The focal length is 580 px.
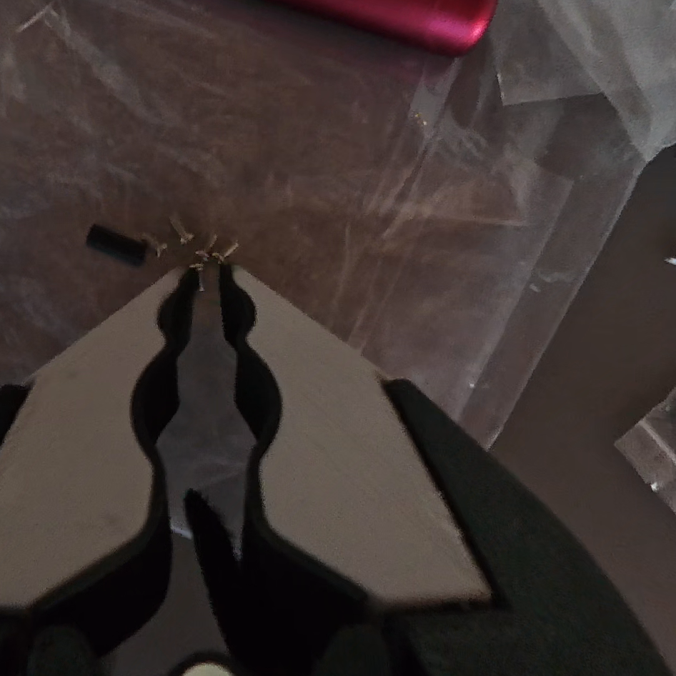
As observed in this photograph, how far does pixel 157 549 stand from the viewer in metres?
0.069

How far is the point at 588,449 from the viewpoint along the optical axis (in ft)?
0.584

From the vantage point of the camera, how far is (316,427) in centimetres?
8.8

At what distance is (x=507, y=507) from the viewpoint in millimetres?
81

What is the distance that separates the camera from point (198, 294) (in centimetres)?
14.9

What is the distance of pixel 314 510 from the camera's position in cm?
7.5

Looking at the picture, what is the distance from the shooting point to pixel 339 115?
0.518ft

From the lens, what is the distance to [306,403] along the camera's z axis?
0.302 ft

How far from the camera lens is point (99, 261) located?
14.3 cm
